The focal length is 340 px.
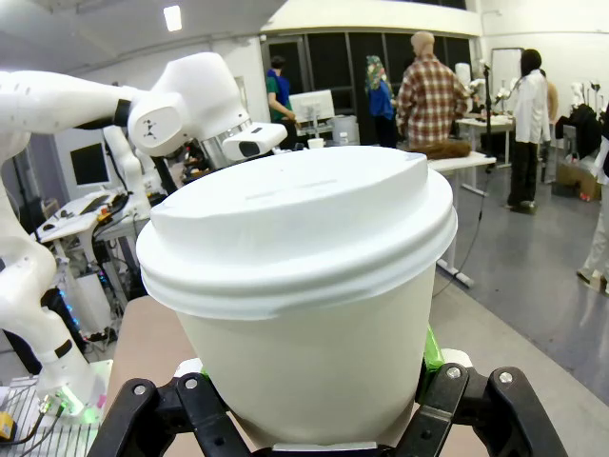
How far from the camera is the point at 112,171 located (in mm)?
2579

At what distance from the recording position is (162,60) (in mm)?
5237

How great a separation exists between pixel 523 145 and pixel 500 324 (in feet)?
7.44

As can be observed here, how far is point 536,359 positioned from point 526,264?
1.16m

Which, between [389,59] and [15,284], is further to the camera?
[389,59]

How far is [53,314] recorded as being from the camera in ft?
2.10

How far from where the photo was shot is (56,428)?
60.1 centimetres

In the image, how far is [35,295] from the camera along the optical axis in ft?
1.90

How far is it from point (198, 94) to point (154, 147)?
0.309 ft

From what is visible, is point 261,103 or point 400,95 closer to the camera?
point 400,95

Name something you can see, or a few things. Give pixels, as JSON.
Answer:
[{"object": "cup", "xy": [304, 287]}]

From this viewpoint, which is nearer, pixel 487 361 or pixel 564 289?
pixel 487 361

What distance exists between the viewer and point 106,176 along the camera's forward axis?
254.2 cm

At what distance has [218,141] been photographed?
47.4cm

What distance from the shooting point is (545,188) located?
12.590 ft

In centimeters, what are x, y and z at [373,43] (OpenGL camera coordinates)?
(138.8, 387.8, -615.9)

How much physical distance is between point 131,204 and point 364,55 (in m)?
5.82

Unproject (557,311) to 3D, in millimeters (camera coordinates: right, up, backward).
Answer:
(1627, -486, -1782)
